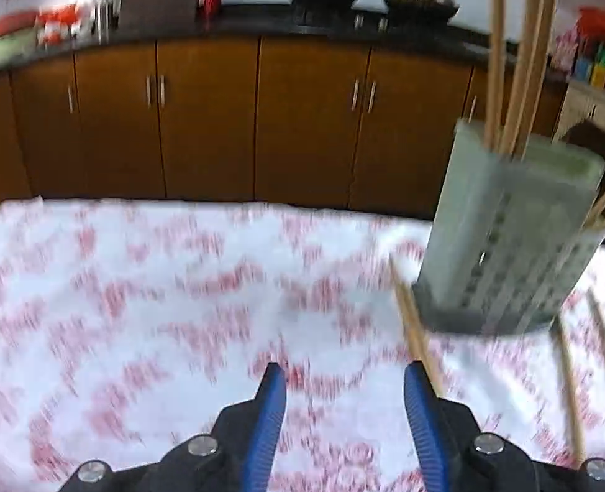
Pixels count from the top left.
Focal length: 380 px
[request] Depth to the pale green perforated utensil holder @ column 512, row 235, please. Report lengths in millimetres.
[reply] About 214 mm.
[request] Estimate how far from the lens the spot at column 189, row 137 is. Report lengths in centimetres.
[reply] The depth is 138.9 cm.
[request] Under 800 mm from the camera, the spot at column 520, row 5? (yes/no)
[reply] no
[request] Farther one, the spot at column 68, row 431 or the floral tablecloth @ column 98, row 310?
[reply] The floral tablecloth @ column 98, row 310 is the farther one.
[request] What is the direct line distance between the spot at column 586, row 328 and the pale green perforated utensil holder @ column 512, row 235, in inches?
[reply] 6.5 in
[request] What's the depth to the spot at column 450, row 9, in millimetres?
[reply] The camera is 1230 mm from the spot at column 450, row 9.
